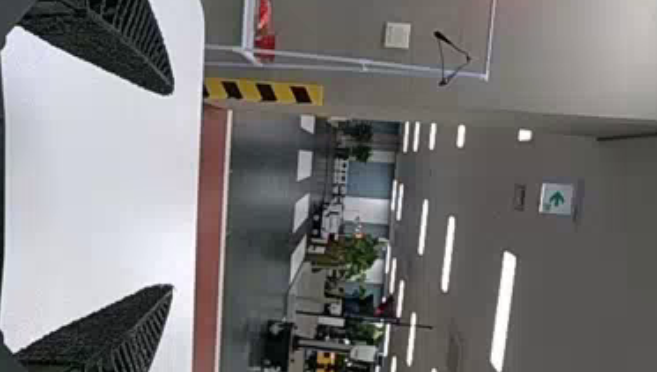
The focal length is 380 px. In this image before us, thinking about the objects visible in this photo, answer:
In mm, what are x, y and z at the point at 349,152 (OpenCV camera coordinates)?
(608, -966, 11062)

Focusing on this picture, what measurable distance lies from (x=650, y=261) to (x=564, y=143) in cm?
124.7

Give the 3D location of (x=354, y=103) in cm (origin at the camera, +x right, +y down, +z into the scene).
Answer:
(13.9, -43.8, 202.3)

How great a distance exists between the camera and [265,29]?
5.915 feet

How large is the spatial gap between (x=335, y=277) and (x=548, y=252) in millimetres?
6569

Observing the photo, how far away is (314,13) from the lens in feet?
6.491

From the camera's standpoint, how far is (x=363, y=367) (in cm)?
538.4

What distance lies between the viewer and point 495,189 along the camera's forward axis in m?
4.522

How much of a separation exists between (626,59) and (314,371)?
8.867 meters

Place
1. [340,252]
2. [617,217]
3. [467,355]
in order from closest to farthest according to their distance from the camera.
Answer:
[617,217], [467,355], [340,252]

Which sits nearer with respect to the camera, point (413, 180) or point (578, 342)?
point (578, 342)

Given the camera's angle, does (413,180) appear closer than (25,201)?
No

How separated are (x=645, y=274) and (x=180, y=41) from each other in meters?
2.707

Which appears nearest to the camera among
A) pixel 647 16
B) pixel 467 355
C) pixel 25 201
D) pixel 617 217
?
pixel 25 201

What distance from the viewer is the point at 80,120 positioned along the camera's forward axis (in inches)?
11.10

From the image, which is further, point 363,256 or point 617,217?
point 363,256

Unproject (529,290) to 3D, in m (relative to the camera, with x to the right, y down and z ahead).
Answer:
(1.850, 0.959, 3.505)

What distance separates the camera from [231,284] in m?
3.409

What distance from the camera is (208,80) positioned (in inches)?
80.13

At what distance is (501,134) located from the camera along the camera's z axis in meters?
4.492

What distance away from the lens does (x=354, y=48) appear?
1974 mm

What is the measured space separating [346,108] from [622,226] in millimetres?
1872

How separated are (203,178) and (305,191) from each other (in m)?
5.232
